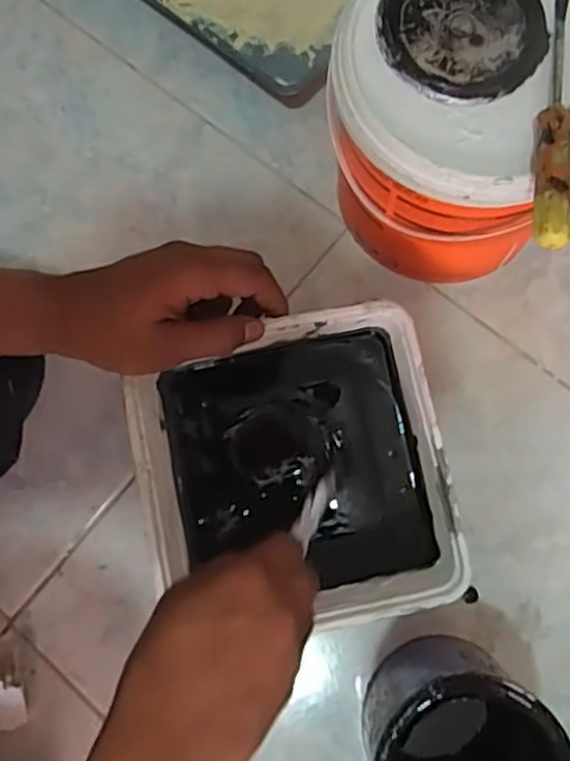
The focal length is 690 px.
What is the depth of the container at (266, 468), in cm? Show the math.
Edge pixels: (266, 322), (332, 629)
Actual span ≈ 21.4 cm
Span in pixels = √((332 - 266)² + (629 - 322)²) = 314 px
Distance = focal length × actual span / span in pixels = 690 × 21.4 / 314 = 47.0 cm
